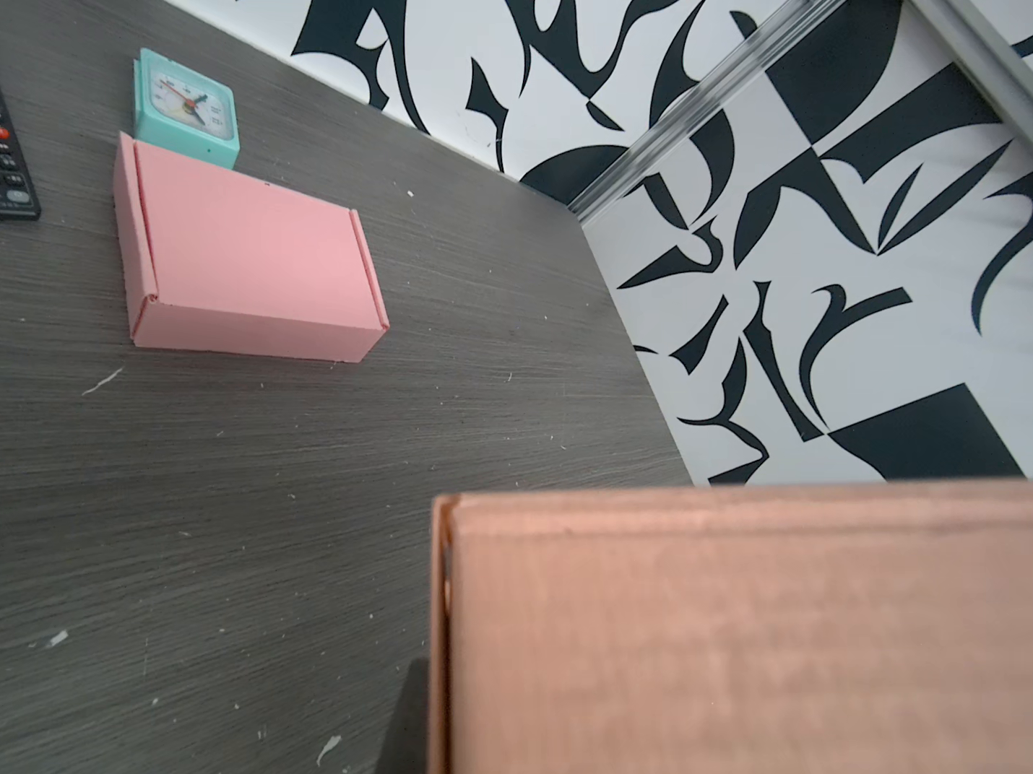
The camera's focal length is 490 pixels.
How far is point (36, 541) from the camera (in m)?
0.211
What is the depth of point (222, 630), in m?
0.242
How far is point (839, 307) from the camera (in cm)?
61.3
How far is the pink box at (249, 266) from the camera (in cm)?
30.7
